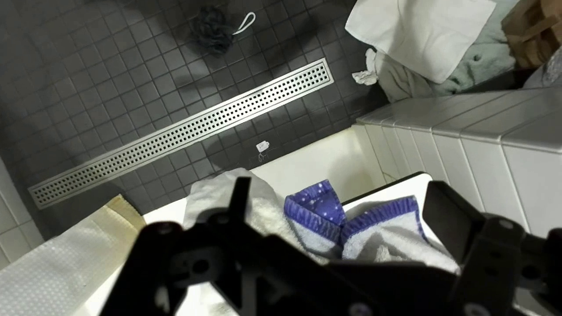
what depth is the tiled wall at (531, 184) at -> Somewhere near 31 centimeters.
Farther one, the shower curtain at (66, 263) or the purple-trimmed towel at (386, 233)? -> Probably the shower curtain.
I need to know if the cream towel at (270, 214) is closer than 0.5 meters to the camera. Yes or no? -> yes
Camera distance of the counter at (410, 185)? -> 43 centimeters, roughly.
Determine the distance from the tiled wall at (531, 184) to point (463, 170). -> Somewhere around 12 centimeters.
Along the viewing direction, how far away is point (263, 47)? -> Somewhere near 90 centimeters.
